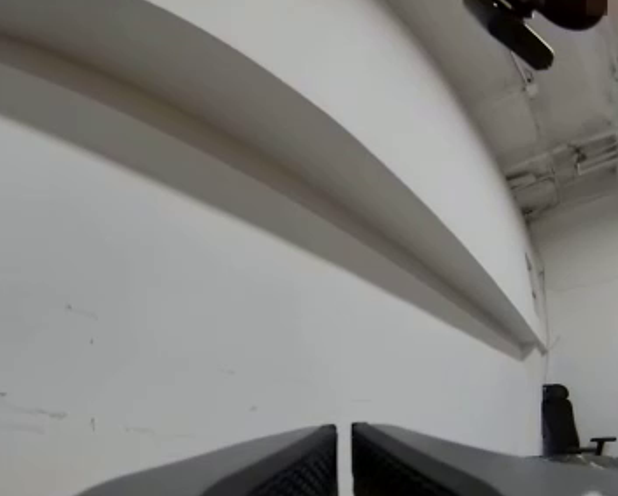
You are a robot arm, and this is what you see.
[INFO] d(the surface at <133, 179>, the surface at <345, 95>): 39.9 cm
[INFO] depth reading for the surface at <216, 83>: 39.4 cm
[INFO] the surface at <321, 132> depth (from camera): 45.7 cm
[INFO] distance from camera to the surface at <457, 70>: 155.9 cm
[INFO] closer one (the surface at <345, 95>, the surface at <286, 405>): the surface at <286, 405>
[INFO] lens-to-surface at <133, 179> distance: 36.7 cm
